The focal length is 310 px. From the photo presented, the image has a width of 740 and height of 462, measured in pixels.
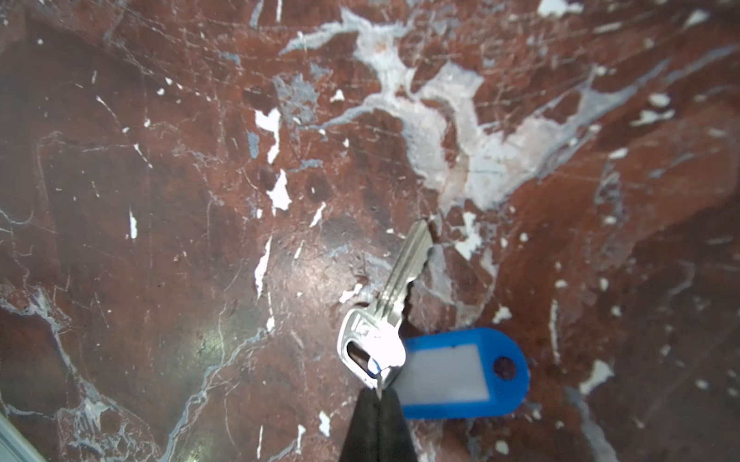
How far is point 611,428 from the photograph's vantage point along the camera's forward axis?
0.085 m

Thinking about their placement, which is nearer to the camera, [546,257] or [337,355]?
[546,257]

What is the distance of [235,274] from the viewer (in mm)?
126

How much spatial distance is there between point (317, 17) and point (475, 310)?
0.321 feet

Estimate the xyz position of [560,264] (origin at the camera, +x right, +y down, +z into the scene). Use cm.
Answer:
(5.1, 0.8, 8.3)

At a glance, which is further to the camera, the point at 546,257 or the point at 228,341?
the point at 228,341

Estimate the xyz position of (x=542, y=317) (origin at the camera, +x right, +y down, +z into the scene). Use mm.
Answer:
(48, 22, 87)

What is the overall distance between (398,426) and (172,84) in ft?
0.454

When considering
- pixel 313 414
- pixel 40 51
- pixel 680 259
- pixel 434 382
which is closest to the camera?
pixel 680 259

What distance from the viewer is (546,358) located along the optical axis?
0.289 ft

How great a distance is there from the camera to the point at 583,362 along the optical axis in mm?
85

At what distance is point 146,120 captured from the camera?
0.435ft

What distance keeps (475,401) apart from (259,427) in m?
0.093

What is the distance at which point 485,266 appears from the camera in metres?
0.090

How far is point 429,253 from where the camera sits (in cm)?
9.6

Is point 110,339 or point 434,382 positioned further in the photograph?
point 110,339

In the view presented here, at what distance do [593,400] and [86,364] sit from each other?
0.237m

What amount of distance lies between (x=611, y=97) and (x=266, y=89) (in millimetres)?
101

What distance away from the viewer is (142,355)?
0.157 meters

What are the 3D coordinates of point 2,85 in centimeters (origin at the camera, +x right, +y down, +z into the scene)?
(-19.6, -7.4, 16.9)

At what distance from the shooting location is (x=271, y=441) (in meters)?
0.132

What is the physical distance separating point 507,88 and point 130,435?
230 millimetres

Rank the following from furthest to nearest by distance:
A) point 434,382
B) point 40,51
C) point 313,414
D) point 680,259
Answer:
point 40,51 → point 313,414 → point 434,382 → point 680,259
